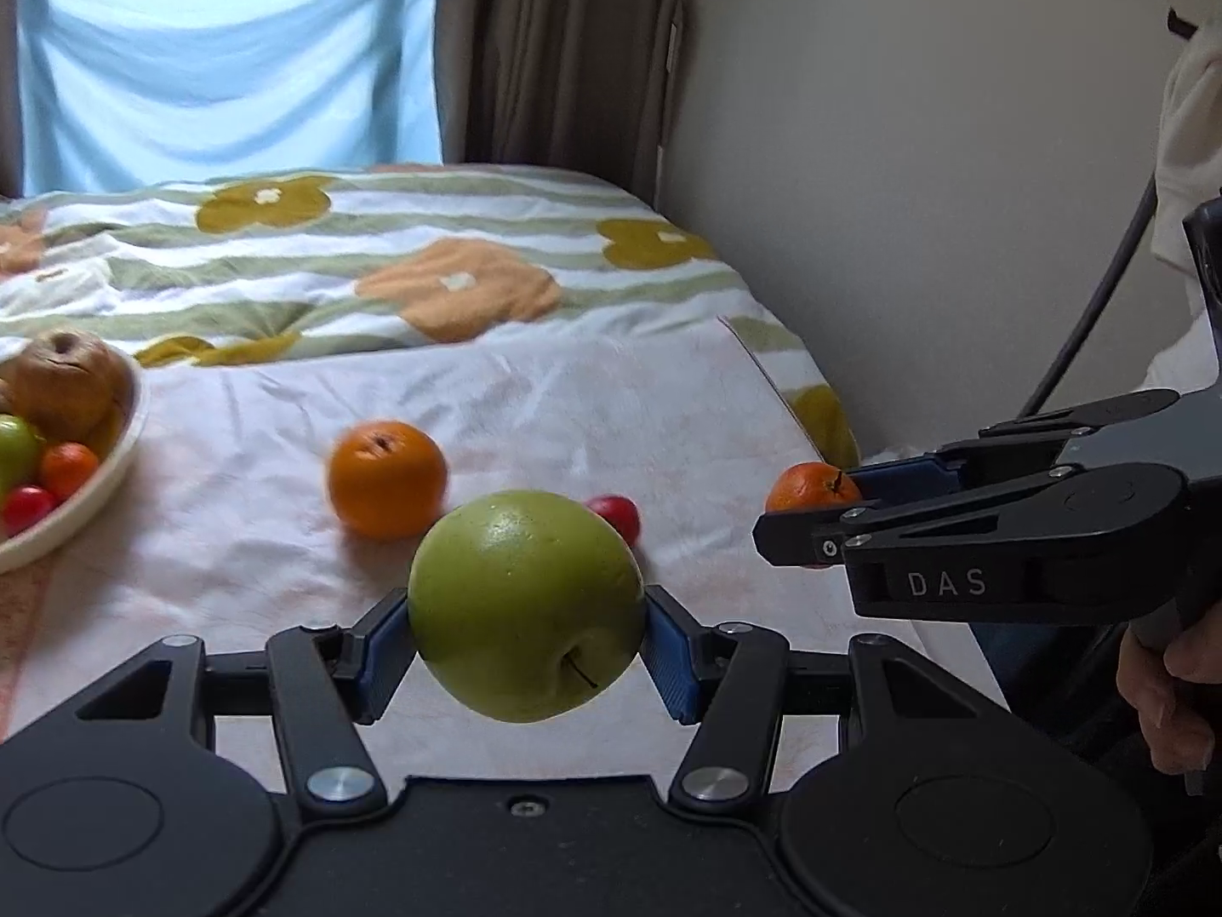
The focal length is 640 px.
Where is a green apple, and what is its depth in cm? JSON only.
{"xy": [524, 589], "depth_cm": 12.0}
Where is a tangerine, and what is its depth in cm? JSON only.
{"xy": [387, 474], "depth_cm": 28.7}
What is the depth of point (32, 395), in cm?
27.8
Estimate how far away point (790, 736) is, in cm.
24.3
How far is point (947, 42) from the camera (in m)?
0.591
